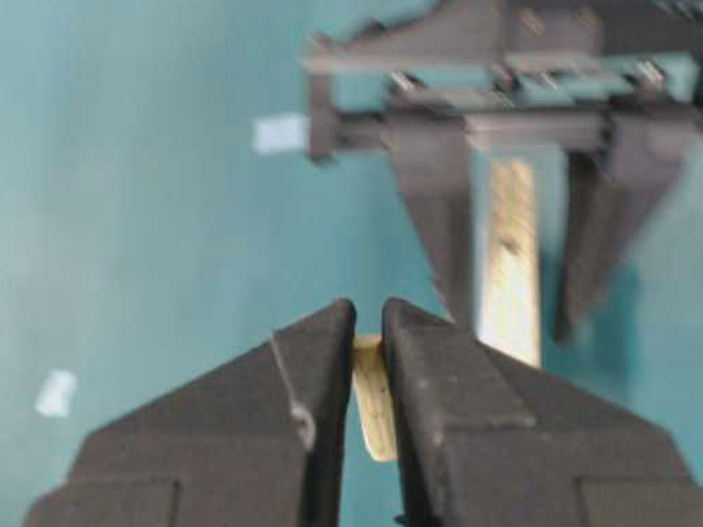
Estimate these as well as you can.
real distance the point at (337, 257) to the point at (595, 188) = 5.3 inches.
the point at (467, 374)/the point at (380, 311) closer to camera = The point at (467, 374).
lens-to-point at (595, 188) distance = 11.4 inches.
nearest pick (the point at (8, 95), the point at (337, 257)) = The point at (337, 257).
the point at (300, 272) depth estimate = 15.3 inches.
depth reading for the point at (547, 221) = 15.3 inches.
